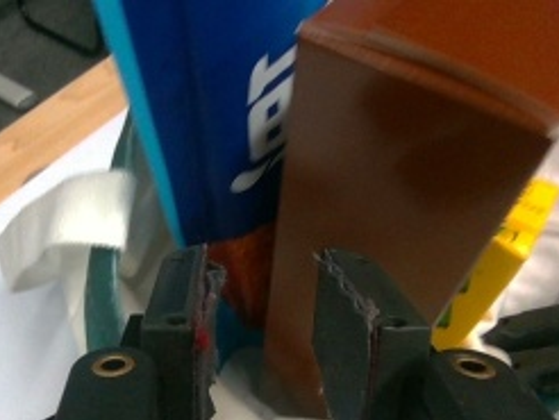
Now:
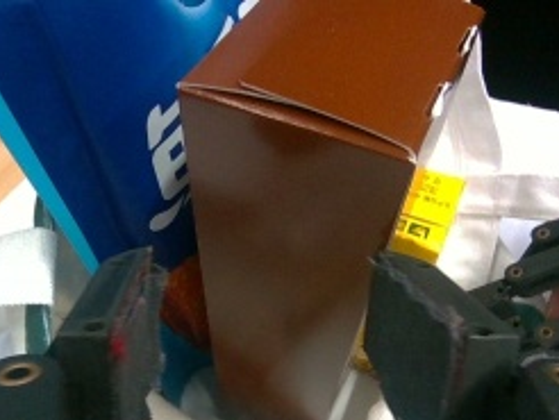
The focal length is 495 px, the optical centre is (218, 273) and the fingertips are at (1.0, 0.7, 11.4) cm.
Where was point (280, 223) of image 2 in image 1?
[370, 201]
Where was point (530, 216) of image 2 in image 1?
out of view
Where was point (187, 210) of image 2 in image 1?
[272, 173]
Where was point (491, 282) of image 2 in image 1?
out of view
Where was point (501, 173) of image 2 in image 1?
out of view
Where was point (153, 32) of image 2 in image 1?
out of view
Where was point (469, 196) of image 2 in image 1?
[554, 210]
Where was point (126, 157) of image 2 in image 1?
[225, 107]
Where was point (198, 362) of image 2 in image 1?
[245, 339]
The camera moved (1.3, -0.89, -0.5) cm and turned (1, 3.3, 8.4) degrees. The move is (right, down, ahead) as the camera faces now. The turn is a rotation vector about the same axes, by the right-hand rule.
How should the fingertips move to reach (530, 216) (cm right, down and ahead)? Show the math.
Same point in image 1: out of view, so can't triangulate
Depth by eye ≈ 25.4 cm
Right of the camera ≈ 16.2 cm
Down from the camera ≈ -2.9 cm
Offset = (right, down, depth) − fingertips = (16.2, -2.9, 25.4) − (1.0, 0.7, 11.4) = (15.2, -3.6, 14.0) cm
Between the fingers? no
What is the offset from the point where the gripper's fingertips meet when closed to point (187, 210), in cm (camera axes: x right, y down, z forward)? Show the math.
Same point in image 1: (272, 173)
Lens distortion: small
Corrected for the turn = (272, 173) rotated by (-1, -3.3, -8.4) degrees = (229, 178)
Shift in x = 229 − 187 = 42 px
Pixels from centre = 229 − 218 = 11 px
Depth = (focal length × move right − pixels from centre × move ahead) / shift = (495 × 1.3 − 11 × (-0.5)) / 42 = (643.5 − (-5.5)) / 42 = 649 / 42 = 15.5 cm
Right of the camera = (x − centre x) × depth / focal length = (187 − 218) × 15.5 / 495 = -1.0 cm
Down from the camera = (y − centre y) × depth / focal length = (210 − 273) × 15.5 / 495 = -2.0 cm
Offset = (right, down, depth) − fingertips = (-1.0, -2.0, 15.5) − (1.0, 0.7, 11.4) = (-2.0, -2.7, 4.1) cm
Between the fingers? no
